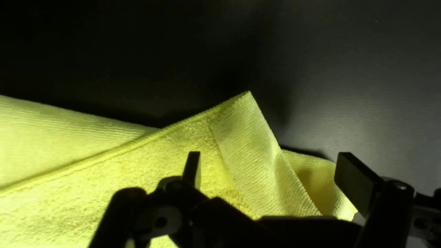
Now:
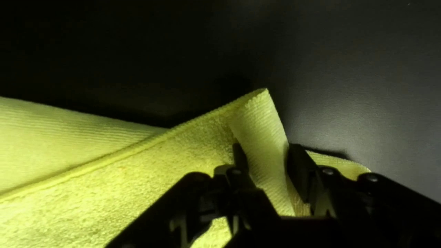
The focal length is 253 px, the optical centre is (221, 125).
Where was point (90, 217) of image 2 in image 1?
[91, 207]
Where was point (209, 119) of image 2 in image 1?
[197, 121]
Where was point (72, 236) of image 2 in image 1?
[74, 223]
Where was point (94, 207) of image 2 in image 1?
[94, 198]
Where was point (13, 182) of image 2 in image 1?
[21, 174]
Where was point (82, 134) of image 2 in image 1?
[84, 132]
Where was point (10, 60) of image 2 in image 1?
[20, 66]
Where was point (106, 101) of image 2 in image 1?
[106, 103]
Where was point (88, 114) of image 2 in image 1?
[89, 114]
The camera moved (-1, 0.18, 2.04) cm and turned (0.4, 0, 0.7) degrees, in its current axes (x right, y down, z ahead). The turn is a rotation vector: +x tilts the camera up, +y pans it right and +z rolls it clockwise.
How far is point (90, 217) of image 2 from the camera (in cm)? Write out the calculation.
In image 1: (91, 207)
Lens distortion: small
Corrected for the turn = (91, 207) rotated by (-0.4, 0, -0.7) degrees = (92, 211)
Shift in y = 211 - 217 = -6 px, too small to triangulate
Depth: about 18.0 cm
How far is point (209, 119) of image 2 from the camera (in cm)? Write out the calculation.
In image 1: (197, 121)
Lens distortion: small
Corrected for the turn = (197, 121) rotated by (-0.4, 0, -0.7) degrees = (197, 123)
Shift in x = 197 - 209 = -12 px
Pixels from centre = 197 - 221 = -24 px
Depth = (focal length * move right - pixels from centre * move ahead) / shift = (253 * (-1) - (-24) * 2.04) / (-12) = (-253 - (-48.96)) / (-12) = -204.04 / (-12) = 17.0 cm
